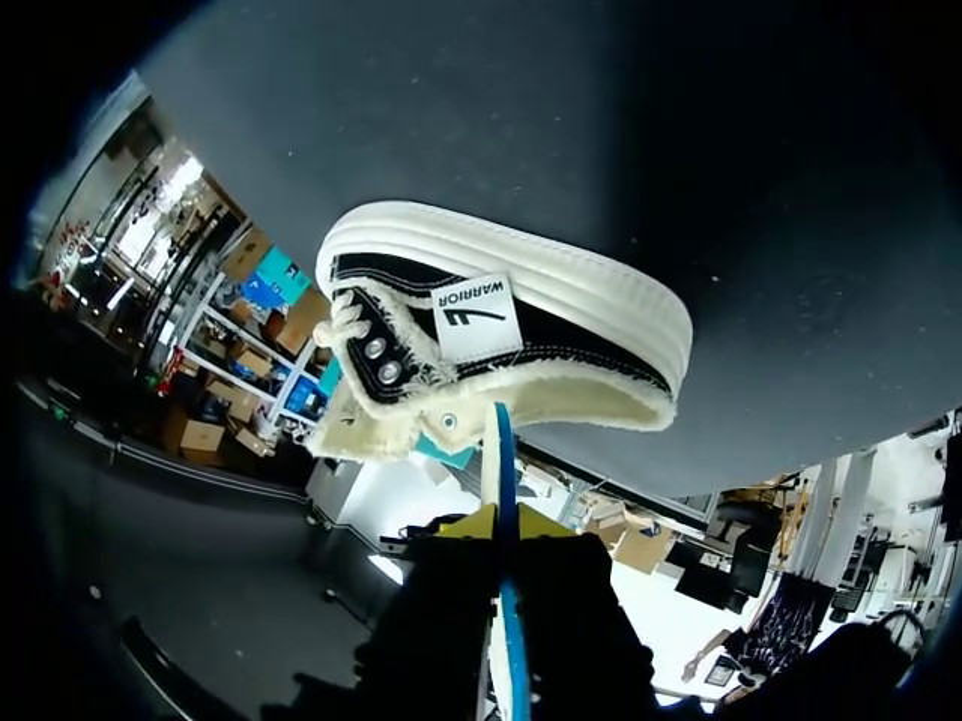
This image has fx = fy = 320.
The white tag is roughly 3.2 centimeters across.
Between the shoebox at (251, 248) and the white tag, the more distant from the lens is the shoebox.
